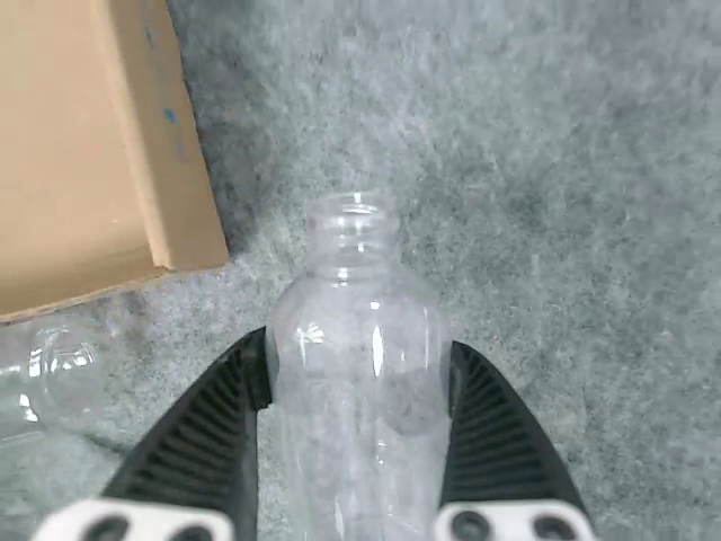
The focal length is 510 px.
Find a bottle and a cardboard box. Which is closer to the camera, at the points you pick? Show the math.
Bottle: pixel (358, 344), depth ≈ 12.6 cm
Cardboard box: pixel (108, 205), depth ≈ 20.3 cm
Compare the depths: 12.6 < 20.3
Closer to the camera: bottle
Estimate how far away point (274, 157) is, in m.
0.200
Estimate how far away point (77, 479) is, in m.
0.200
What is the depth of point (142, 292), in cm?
20.4
